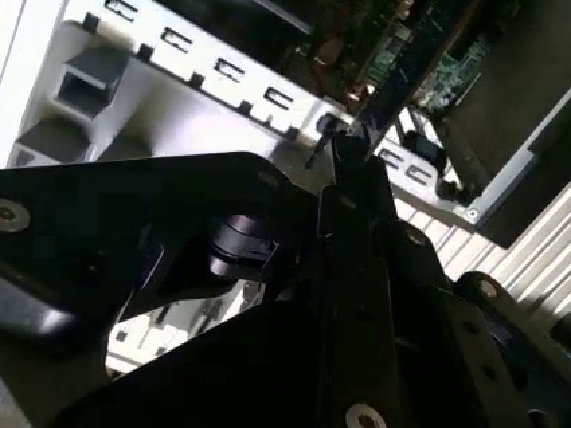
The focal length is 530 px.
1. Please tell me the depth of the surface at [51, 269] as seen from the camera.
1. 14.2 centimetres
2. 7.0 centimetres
2. 7.0 centimetres
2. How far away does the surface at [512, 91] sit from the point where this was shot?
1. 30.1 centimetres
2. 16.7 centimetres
1. 30.1 centimetres
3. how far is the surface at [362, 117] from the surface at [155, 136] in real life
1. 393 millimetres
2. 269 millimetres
2. 269 millimetres
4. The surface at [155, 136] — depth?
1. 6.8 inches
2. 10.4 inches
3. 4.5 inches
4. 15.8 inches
4. 15.8 inches
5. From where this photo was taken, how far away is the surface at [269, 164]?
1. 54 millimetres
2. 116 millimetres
2. 116 millimetres
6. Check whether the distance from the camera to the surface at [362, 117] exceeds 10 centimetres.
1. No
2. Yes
2. Yes
